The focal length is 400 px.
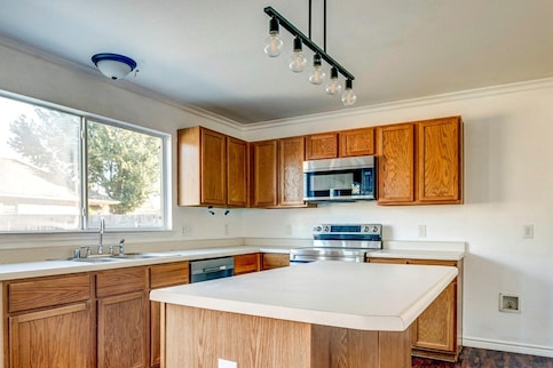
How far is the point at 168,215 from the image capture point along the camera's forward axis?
393 centimetres

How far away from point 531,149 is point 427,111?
963mm

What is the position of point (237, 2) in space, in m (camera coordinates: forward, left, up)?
(2.26, 0.21, 0.99)

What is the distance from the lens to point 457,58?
306cm

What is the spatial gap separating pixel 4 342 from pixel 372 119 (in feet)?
11.9

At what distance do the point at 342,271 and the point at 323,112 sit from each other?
2.75 metres

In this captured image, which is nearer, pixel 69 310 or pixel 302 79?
pixel 69 310

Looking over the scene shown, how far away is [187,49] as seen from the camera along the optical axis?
2.86m

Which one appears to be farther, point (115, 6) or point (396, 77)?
point (396, 77)

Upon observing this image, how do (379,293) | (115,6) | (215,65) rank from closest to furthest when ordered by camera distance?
(379,293), (115,6), (215,65)

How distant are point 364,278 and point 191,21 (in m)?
1.79

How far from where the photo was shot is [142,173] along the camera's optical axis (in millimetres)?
3746

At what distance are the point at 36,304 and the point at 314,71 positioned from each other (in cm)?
196

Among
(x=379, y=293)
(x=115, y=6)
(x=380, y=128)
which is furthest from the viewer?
(x=380, y=128)

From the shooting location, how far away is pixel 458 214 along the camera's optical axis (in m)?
3.80

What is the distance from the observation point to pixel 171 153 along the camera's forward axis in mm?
4004

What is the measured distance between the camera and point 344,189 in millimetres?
4004

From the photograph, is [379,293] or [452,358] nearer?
[379,293]

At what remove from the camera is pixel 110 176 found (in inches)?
134

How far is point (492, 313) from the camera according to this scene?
3.59 meters

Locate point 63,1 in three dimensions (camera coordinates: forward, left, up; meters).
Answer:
(2.22, 1.15, 0.98)

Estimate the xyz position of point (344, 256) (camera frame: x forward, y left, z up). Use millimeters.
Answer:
(3831, -645, -698)

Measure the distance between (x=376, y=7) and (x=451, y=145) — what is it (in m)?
1.74
